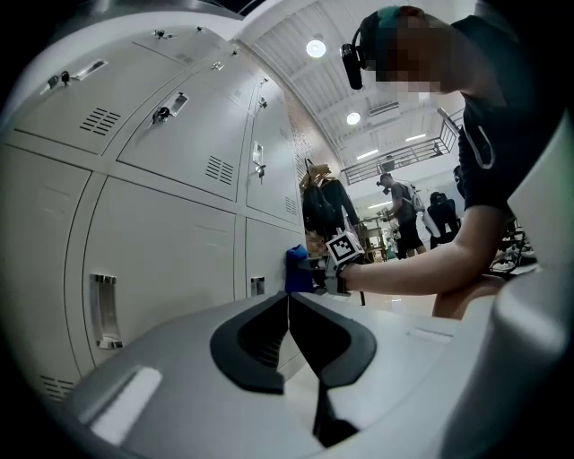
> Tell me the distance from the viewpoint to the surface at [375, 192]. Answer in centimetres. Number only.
416.6
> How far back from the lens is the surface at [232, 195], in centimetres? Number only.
31.0
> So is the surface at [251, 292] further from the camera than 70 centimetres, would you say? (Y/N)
N
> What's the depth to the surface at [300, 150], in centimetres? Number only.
215.9
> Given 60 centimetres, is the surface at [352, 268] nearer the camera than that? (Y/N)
Y
